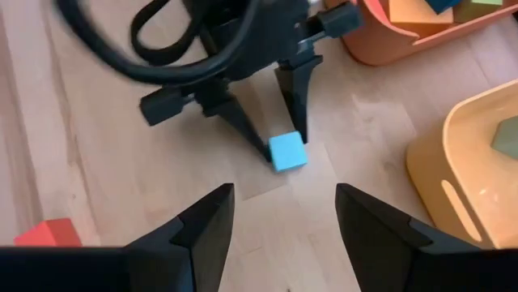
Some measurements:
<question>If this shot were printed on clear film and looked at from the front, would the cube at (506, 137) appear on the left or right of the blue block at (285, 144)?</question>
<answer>right</answer>
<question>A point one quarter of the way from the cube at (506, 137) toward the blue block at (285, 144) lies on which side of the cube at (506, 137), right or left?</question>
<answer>left</answer>
